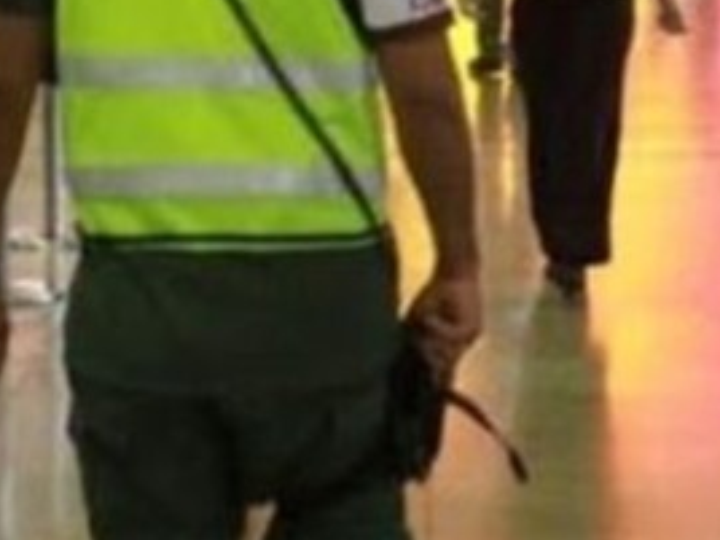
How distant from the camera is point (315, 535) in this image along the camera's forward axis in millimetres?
4442

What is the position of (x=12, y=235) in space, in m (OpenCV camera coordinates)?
(-1.13, -0.11, 11.50)

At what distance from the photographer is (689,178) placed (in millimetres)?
13258

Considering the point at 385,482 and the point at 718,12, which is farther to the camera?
the point at 718,12

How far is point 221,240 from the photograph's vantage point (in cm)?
437

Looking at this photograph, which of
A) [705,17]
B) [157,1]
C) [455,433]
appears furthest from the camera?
[705,17]

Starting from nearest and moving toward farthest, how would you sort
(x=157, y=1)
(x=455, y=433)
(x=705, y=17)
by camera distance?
(x=157, y=1)
(x=455, y=433)
(x=705, y=17)

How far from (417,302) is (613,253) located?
22.0 feet

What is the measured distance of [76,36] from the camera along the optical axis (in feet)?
14.5

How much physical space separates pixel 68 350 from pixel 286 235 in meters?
0.32

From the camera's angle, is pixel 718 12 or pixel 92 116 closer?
pixel 92 116

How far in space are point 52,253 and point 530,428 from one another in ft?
8.68

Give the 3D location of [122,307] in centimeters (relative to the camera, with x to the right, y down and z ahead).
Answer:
(-30, 5, 439)

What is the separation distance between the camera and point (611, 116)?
401 inches

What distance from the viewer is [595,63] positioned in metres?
10.2

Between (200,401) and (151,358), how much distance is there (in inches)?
3.2

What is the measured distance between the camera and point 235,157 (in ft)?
14.3

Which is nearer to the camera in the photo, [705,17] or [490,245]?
[490,245]

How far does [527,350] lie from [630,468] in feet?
5.18

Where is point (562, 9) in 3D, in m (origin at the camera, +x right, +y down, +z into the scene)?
(0.59, -0.76, 10.14)

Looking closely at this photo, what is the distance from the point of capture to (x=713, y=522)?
7439 mm

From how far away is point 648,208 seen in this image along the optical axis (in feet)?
40.7

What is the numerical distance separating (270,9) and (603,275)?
21.6ft
